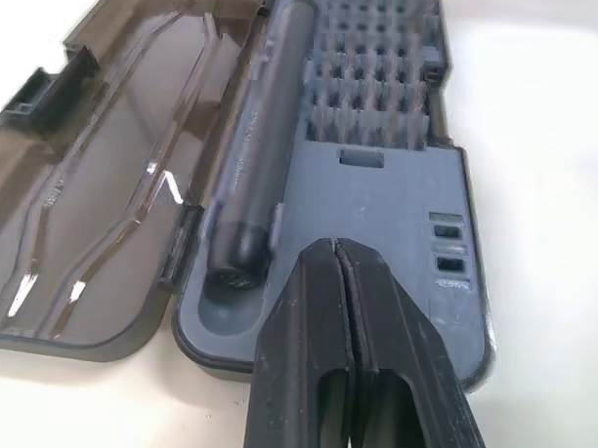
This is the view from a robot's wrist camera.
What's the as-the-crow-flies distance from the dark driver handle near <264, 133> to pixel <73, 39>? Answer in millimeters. 121 millimeters or so.
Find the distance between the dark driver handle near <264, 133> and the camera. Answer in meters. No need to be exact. It's about 0.12 meters away.
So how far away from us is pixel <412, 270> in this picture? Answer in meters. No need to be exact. It's roughly 0.10 meters from the lens.
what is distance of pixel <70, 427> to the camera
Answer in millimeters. Roughly 97 millimeters from the viewpoint.
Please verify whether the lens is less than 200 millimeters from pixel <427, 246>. Yes.
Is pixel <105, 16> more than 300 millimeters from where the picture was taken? No.
